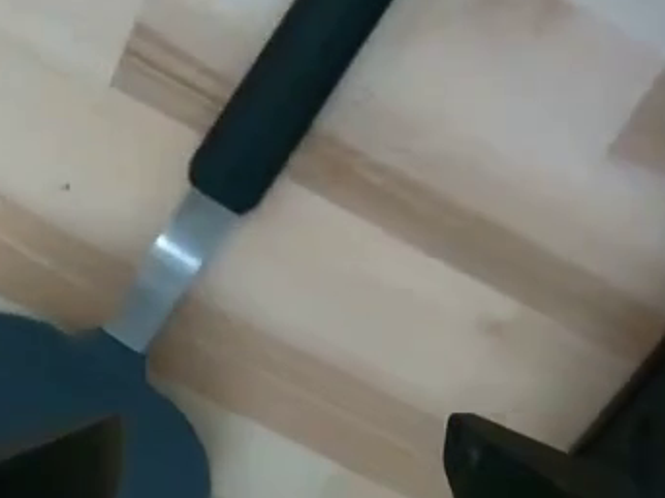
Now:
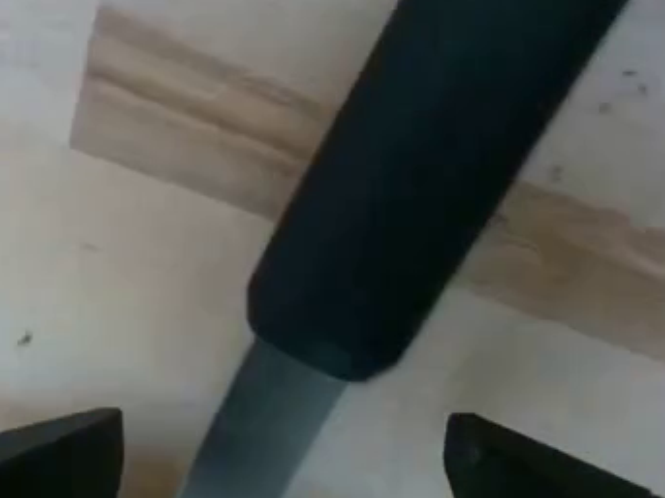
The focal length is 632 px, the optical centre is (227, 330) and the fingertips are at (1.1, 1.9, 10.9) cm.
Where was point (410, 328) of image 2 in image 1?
[263, 189]
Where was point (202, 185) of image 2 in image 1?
[174, 114]
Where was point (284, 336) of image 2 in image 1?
[202, 183]
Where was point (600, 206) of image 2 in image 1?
[351, 147]
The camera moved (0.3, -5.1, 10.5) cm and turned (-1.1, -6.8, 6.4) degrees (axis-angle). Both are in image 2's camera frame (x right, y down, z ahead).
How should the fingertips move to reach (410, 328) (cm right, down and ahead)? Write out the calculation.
Same point in image 1: (263, 189)
Lens distortion: small
Corrected for the turn = (263, 189) rotated by (1.1, 6.8, -6.4) degrees = (322, 167)
Shift in y = 167 − 328 = -161 px
Pixels from centre = 167 − 330 = -163 px
Depth = (focal length × move down − pixels from centre × move ahead) ÷ shift = (632 × (-5.1) − (-163) × 10.5) ÷ (-161) = (-3223.2 − (-1711.5)) ÷ (-161) = -1511.7 ÷ (-161) = 9.4 cm
Right of the camera = (x − centre x) × depth ÷ focal length = (410 − 227) × 9.4 ÷ 632 = 2.7 cm
Down from the camera = (y − centre y) × depth ÷ focal length = (328 − 330) × 9.4 ÷ 632 = 0.0 cm
Offset = (right, down, depth) − fingertips = (2.7, 0.0, 9.4) − (1.1, 1.9, 10.9) = (1.6, -1.9, -1.5) cm
Between the fingers? no
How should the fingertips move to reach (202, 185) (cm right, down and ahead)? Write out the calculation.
Same point in image 1: (174, 114)
Lens distortion: small
Corrected for the turn = (174, 114) rotated by (1.1, 6.8, -6.4) degrees = (224, 105)
Shift in y = 105 − 185 = -80 px
Pixels from centre = 105 − 330 = -225 px
Depth = (focal length × move down − pixels from centre × move ahead) ÷ shift = (632 × (-5.1) − (-225) × 10.5) ÷ (-80) = (-3223.2 − (-2362.5)) ÷ (-80) = -860.7 ÷ (-80) = 10.8 cm
Right of the camera = (x − centre x) × depth ÷ focal length = (202 − 227) × 10.8 ÷ 632 = -0.4 cm
Down from the camera = (y − centre y) × depth ÷ focal length = (185 − 330) × 10.8 ÷ 632 = -2.5 cm
Offset = (right, down, depth) − fingertips = (-0.4, -2.5, 10.8) − (1.1, 1.9, 10.9) = (-1.5, -4.4, -0.1) cm
Between the fingers? no
